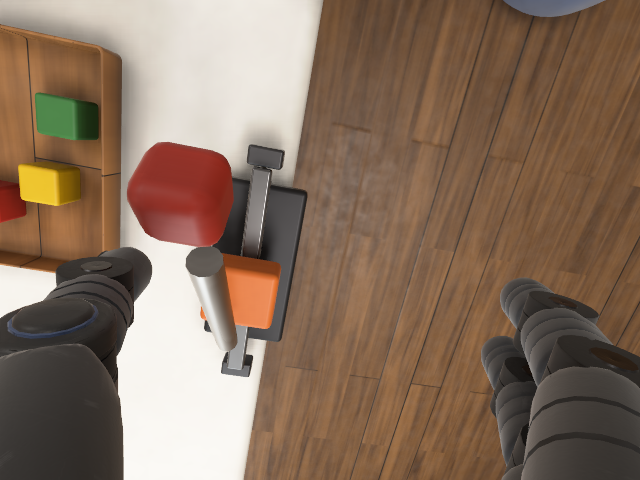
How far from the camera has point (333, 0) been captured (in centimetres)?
98.3

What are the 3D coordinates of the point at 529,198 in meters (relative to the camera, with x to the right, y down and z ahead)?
(0.776, -0.154, 1.191)

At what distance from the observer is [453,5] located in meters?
1.00

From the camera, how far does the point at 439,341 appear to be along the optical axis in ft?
4.48

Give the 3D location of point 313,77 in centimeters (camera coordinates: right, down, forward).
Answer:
(-2.1, -52.8, 104.5)

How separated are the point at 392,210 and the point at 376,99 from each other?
0.39 m

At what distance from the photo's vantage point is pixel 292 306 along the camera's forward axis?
4.244 ft

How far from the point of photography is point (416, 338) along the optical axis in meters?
1.36

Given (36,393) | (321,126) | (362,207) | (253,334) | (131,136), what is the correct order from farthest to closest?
(362,207) → (321,126) → (253,334) → (131,136) → (36,393)

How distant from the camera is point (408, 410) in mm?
1474

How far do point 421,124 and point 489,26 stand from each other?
34.8 centimetres

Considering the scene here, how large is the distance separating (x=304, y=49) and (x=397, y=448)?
1744 millimetres

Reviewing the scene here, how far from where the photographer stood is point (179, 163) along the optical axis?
0.344 feet

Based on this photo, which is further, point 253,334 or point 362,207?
point 362,207

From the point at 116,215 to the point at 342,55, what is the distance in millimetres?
921

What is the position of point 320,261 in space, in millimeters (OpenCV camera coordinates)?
(2, 83, 1239)

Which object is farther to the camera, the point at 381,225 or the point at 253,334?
the point at 381,225

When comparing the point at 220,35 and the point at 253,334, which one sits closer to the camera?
the point at 220,35

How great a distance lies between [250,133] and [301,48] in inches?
4.00

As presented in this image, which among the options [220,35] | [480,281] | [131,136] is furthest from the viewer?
[480,281]

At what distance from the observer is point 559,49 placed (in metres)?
1.04

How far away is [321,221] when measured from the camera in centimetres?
119.1

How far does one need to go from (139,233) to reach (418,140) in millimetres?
979
